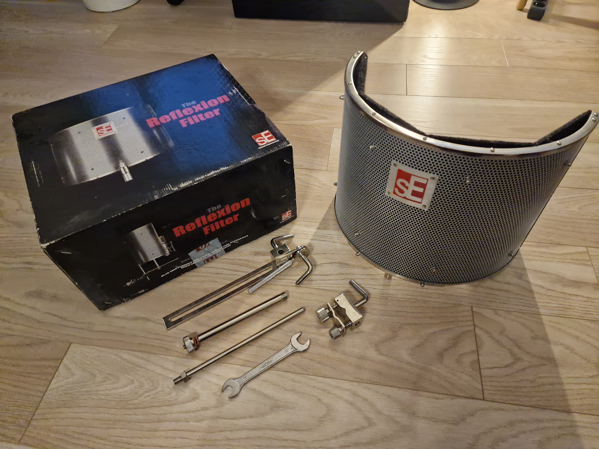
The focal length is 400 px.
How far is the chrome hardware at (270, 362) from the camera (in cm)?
67.5
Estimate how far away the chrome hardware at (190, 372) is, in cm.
69.4
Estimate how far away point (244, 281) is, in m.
0.736
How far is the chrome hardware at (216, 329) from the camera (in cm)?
71.5
